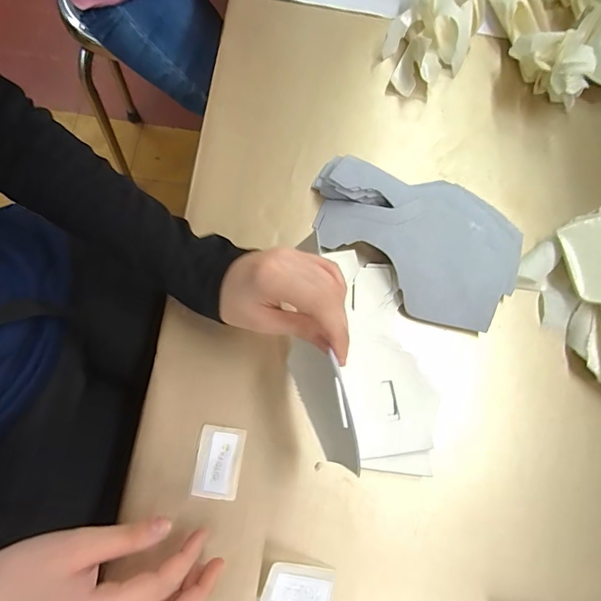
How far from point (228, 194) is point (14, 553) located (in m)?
0.331

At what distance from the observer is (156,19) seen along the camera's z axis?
1.993 feet

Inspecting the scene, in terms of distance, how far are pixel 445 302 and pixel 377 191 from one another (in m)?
0.123

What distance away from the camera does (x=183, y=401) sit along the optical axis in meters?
0.345

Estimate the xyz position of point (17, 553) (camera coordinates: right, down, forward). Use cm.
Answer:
(-17.4, 15.6, 24.7)

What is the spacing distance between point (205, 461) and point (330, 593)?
13.9 cm

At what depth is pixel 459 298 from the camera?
0.368 m

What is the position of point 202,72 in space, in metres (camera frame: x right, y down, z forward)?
(-0.156, -0.364, 0.639)

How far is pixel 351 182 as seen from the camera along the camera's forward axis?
1.257 feet

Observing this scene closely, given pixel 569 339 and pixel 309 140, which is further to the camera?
pixel 309 140

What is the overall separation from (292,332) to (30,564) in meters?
0.213

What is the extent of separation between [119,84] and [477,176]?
106.8 centimetres

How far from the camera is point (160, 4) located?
601 mm

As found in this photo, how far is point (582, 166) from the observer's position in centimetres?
44.3

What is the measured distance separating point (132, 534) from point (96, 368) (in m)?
0.229

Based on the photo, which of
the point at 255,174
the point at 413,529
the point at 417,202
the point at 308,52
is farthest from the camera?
the point at 308,52

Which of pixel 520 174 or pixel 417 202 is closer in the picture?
pixel 417 202

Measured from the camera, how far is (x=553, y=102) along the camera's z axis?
1.522 feet

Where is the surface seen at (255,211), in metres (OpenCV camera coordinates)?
(-0.046, -0.090, 0.408)

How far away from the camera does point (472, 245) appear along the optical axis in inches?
14.43

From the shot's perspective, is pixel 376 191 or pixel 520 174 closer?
pixel 376 191

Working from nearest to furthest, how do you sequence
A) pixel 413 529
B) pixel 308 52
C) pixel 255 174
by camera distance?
pixel 413 529, pixel 255 174, pixel 308 52

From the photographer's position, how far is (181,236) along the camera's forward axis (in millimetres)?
319
